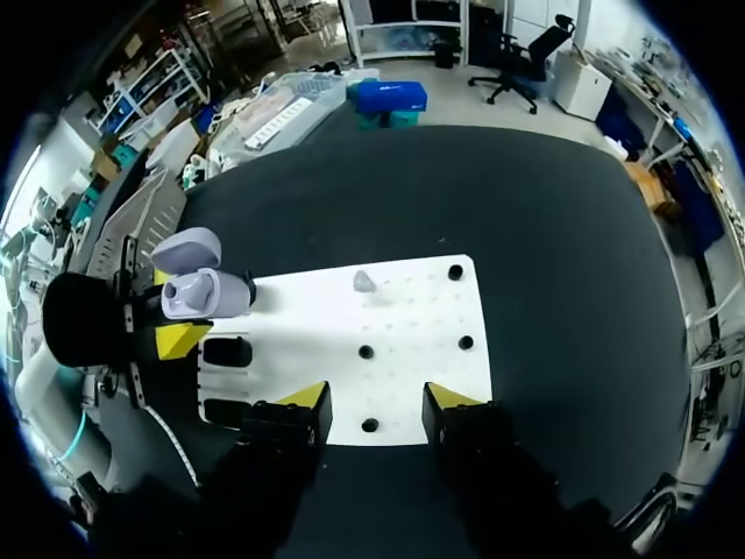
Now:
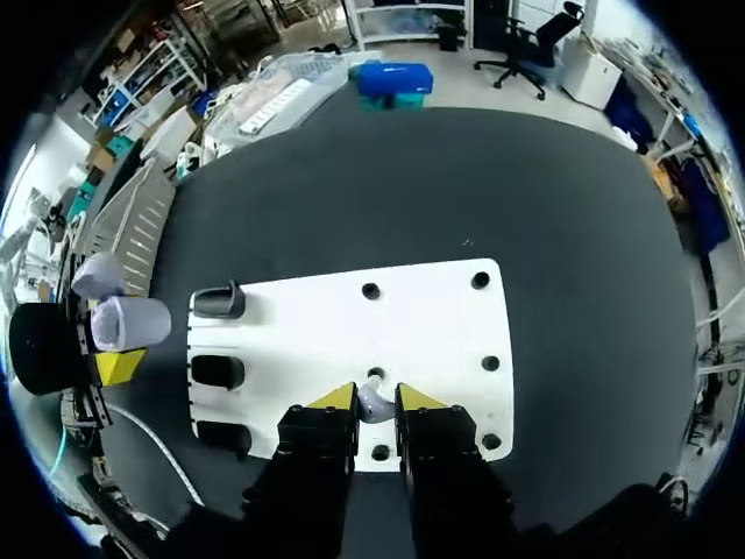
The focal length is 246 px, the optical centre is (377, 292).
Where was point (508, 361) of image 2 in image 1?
[481, 341]
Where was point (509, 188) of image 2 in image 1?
[484, 195]
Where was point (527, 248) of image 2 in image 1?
[500, 246]
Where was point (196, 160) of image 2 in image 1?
[201, 172]
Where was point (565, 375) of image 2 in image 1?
[540, 357]
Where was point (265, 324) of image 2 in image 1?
[272, 312]
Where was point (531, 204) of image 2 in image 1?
[504, 208]
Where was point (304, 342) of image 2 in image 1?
[305, 326]
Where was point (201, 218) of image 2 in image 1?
[213, 223]
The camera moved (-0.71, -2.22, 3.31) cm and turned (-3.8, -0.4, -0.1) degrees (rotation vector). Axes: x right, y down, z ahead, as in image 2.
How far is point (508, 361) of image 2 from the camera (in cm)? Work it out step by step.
In image 1: (481, 341)
Lens distortion: too large to triangulate
Estimated depth ≈ 15.6 cm
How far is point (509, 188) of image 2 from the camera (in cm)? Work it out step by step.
In image 1: (484, 195)
Lens distortion: too large to triangulate
Estimated depth ≈ 19.9 cm
